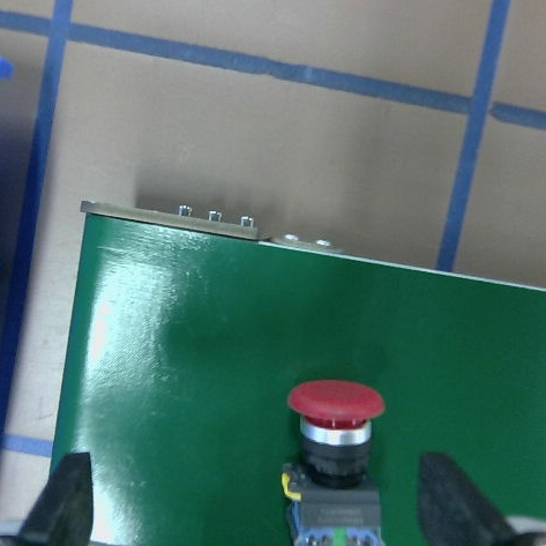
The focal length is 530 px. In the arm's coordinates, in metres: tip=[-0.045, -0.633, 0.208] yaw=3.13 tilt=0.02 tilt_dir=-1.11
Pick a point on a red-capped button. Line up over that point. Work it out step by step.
Red-capped button: pixel (333, 404)
Going straight down, the gripper lands at: (245, 366)
Offset right in the image ≈ 0.040 m
Offset up in the image ≈ -0.014 m
Image right, in the arm's axes = (cos(yaw), sin(yaw)) = (cos(3.13), sin(3.13)) = (-1.000, 0.012)
Image up, in the arm's axes = (-sin(yaw), cos(yaw)) = (-0.012, -1.000)
Move = offset right · image right + offset up · image up = 0.040 · (-1.000, 0.012) + (-0.014) · (-0.012, -1.000) = (-0.040, 0.014) m
Goal = tip + move = (-0.045, -0.633) + (-0.040, 0.014) = (-0.085, -0.619) m
Distance to move = √((-0.040)² + 0.014²) = 0.042 m
Lined up to begin with (within 0.02 m)? 0.042 ≥ 0.02, so no
